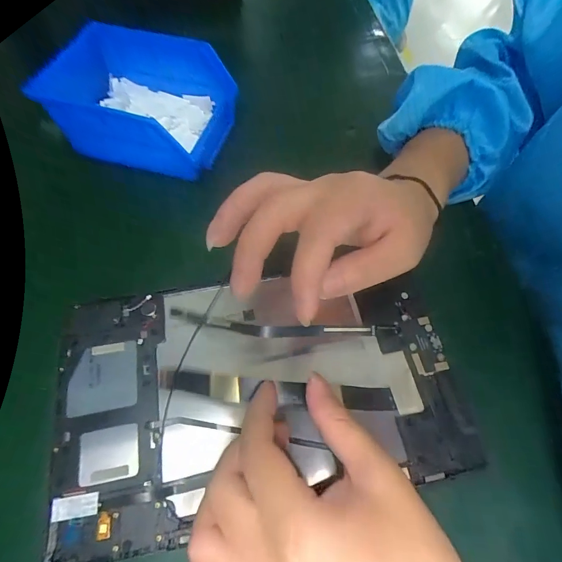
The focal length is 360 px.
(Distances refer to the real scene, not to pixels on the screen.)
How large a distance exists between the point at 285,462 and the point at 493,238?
26.4 centimetres

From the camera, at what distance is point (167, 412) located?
216mm

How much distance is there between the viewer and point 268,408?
0.19 m

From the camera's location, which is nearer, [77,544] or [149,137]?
[77,544]

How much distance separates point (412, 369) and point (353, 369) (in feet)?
0.12

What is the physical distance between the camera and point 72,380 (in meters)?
0.22

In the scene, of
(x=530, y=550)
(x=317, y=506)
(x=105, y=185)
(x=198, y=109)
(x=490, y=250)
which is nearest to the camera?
(x=317, y=506)

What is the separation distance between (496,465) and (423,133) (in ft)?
0.81

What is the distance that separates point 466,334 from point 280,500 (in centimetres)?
22.3

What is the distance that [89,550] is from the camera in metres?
0.18

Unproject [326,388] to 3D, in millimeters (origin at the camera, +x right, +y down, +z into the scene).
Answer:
(24, 57, 191)

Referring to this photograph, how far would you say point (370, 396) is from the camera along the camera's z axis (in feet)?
0.73

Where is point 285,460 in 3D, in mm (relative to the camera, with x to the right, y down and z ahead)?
(2, 80, 160)

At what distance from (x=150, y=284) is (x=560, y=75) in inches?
17.92

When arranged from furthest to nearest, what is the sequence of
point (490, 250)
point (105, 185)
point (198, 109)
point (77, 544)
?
point (105, 185)
point (198, 109)
point (490, 250)
point (77, 544)

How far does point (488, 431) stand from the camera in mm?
257

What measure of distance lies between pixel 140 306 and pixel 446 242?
0.885ft

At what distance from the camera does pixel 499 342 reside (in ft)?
0.94

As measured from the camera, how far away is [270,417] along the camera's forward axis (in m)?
0.18

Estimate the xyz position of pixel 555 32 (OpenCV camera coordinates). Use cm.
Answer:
(19.4, -17.5, 25.3)

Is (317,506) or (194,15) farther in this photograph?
(194,15)

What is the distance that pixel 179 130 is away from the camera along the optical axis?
34.3 centimetres

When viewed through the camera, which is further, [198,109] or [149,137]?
[198,109]
